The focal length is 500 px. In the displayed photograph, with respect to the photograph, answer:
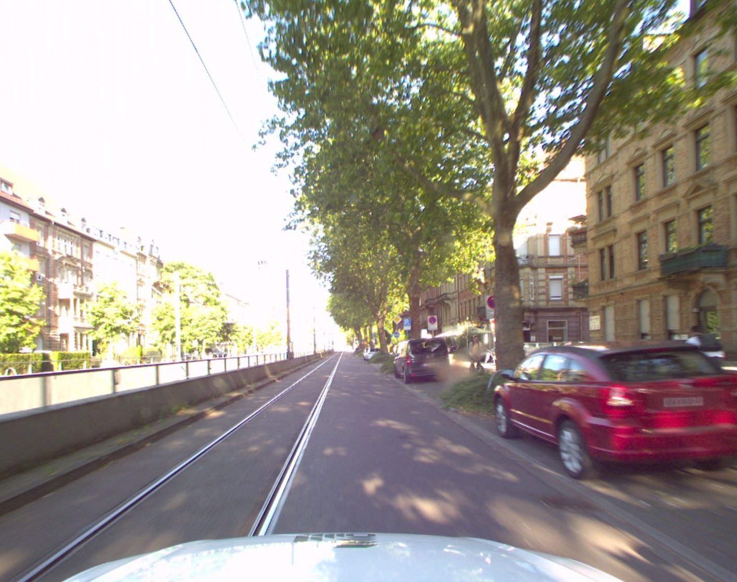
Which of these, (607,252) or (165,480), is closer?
(165,480)

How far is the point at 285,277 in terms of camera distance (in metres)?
35.3

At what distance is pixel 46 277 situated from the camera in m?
49.5

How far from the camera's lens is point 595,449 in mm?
5527

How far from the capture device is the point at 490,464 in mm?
6941

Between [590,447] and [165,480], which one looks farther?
[165,480]

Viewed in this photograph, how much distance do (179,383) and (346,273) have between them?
17.4 meters

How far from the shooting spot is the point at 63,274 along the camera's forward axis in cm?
5227

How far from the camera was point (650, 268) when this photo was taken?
2707cm

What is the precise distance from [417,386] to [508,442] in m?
12.8

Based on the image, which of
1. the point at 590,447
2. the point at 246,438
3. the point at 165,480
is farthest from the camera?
the point at 246,438

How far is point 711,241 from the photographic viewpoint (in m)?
21.8

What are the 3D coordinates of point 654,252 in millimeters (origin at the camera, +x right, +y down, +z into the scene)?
(14282, -1781, 26906)

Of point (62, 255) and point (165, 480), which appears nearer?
point (165, 480)

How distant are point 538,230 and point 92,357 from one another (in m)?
48.7

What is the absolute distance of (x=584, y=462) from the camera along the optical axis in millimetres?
5667

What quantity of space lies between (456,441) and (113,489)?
18.1ft

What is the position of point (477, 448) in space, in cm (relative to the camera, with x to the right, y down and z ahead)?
(173, 254, 804)

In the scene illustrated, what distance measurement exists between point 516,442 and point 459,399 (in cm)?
373

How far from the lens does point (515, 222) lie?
40.7ft

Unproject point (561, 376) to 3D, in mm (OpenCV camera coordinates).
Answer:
(2527, 1144, 6782)

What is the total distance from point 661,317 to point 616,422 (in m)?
24.0

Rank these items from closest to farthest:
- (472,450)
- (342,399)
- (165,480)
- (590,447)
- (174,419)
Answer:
1. (590,447)
2. (165,480)
3. (472,450)
4. (174,419)
5. (342,399)
